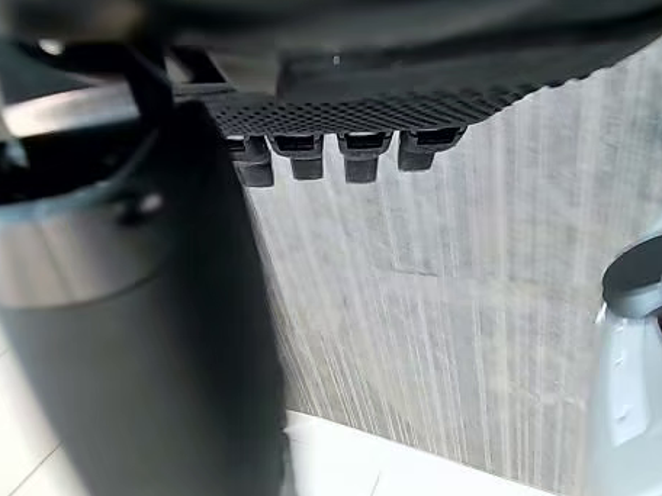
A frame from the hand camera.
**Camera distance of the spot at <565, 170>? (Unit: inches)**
Approximately 26.9 inches.

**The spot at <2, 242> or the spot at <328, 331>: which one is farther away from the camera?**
The spot at <328, 331>.

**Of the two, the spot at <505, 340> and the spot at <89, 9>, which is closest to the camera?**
The spot at <89, 9>.

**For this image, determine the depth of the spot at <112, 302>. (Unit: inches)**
Approximately 2.0 inches.

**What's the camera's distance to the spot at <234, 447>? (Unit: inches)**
Approximately 2.5 inches.

